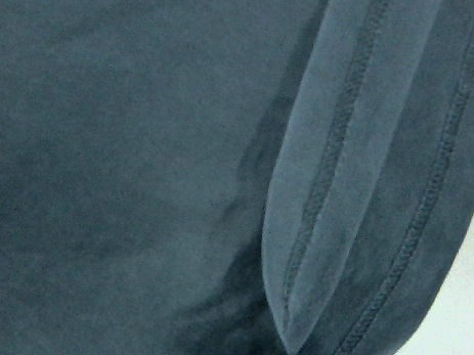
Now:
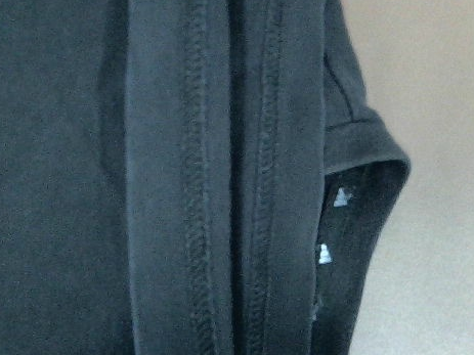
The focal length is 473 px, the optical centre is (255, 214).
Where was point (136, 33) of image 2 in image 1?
out of view
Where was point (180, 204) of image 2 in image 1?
out of view
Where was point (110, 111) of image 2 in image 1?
out of view
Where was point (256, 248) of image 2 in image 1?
out of view
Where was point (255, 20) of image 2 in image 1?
out of view
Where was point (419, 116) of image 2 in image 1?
out of view
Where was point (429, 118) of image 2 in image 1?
out of view
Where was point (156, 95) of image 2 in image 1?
out of view
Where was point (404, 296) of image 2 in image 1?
out of view
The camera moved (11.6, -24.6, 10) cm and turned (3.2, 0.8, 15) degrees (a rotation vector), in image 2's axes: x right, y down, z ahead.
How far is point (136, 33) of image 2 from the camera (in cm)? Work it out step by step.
Match in image 1: out of view, so can't triangulate
Depth ≈ 13.0 cm
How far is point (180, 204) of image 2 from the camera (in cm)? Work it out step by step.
Match in image 1: out of view, so can't triangulate
Depth ≈ 12.3 cm
